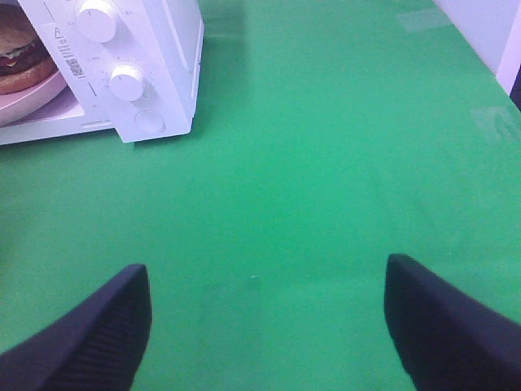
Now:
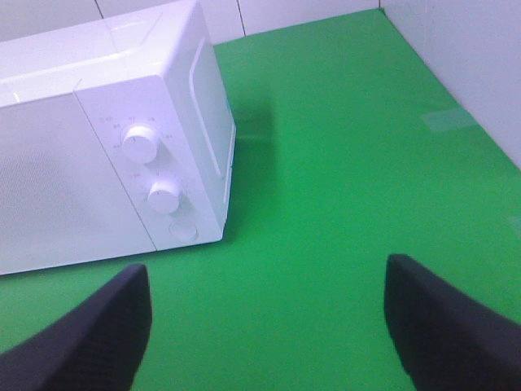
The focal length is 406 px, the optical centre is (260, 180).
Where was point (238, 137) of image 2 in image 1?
[207, 35]
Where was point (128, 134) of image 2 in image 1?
[82, 8]
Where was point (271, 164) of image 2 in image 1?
[241, 62]
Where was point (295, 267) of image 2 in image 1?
[263, 159]
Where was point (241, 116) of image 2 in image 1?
[209, 14]
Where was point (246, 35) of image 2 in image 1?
out of view
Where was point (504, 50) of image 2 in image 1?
out of view
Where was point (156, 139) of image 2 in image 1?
[114, 14]
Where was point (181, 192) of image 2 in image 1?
[145, 79]
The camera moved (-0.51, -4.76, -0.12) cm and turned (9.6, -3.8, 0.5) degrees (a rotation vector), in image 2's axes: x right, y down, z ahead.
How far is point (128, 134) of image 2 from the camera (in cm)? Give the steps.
In image 1: (82, 8)
Lens distortion: small
With the camera's turn undone = (82, 8) rotated by (-9.6, 3.8, -0.5) degrees = (121, 88)
Shift in y = 88 − 134 = -46 px
Pixels from centre = 88 − 180 = -92 px
Depth = (focal length × move down − pixels from centre × move ahead) / shift = (406 × (-4.76) − (-92) × (-0.12)) / (-46) = (-1932.56 − 11.04) / (-46) = -1943.6 / (-46) = 42.3 cm
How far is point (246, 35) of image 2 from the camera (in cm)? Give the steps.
In image 1: out of view, so can't triangulate
Estimated depth ≈ 109.6 cm
